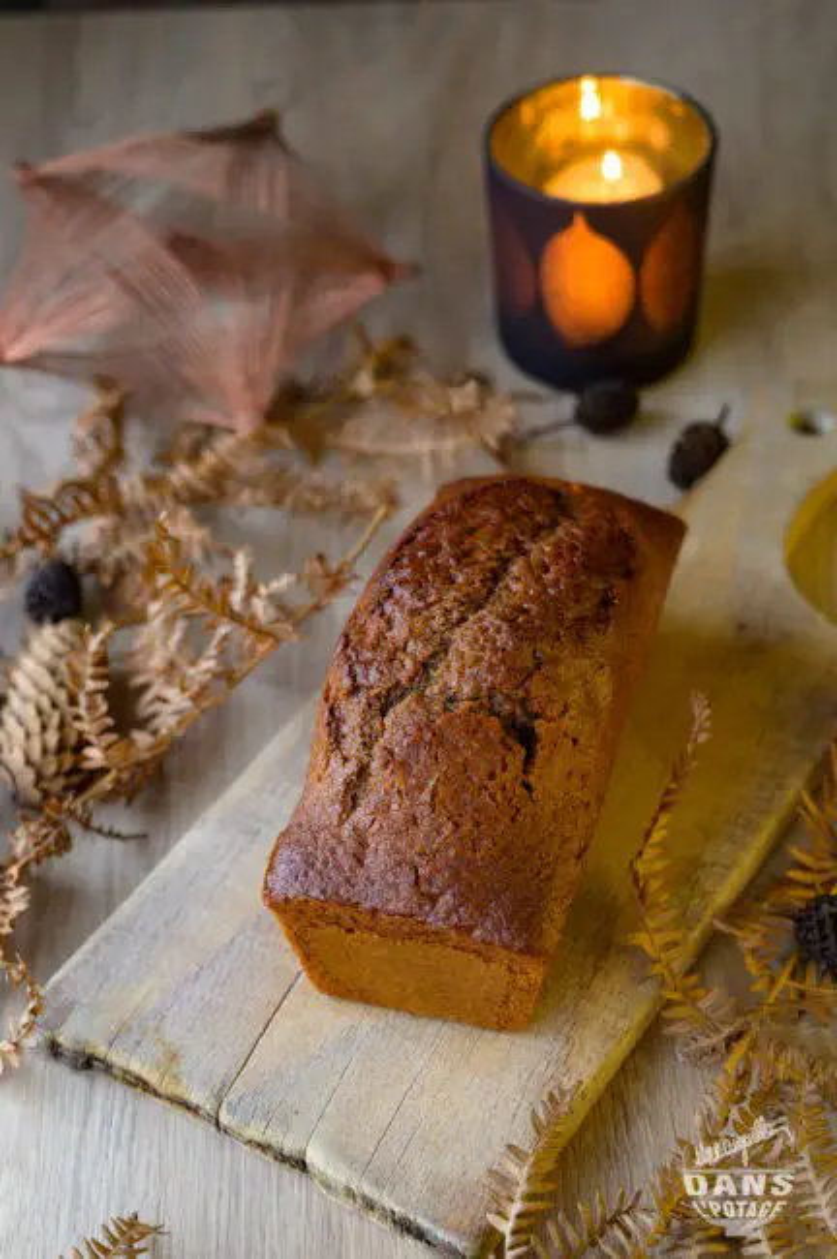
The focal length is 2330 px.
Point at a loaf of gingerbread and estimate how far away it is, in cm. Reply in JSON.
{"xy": [469, 746], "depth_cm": 66.9}
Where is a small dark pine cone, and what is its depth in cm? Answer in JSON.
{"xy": [698, 450], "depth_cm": 84.8}
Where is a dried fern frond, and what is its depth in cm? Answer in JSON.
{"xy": [185, 657], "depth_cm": 79.7}
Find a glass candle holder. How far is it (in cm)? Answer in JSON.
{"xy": [597, 227], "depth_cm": 84.1}
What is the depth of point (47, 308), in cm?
86.6
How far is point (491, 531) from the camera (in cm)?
71.6
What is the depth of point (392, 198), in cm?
99.6
